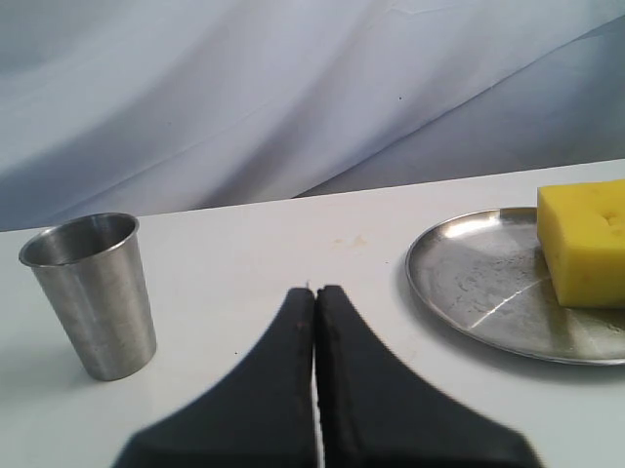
pixel <199, 181> depth estimate:
816 millimetres.
depth gap pixel <408, 97> vs pixel <487, 325>:
419 millimetres.
distance camera to pixel <108, 357>:
386 millimetres.
far object pixel <548, 420> vs pixel <410, 255>:
Pixel <410, 255>.
sensor-to-pixel <388, 250> distance:
537 millimetres.
measured distance pixel <548, 420> to pixel <410, 255>:
193 millimetres.
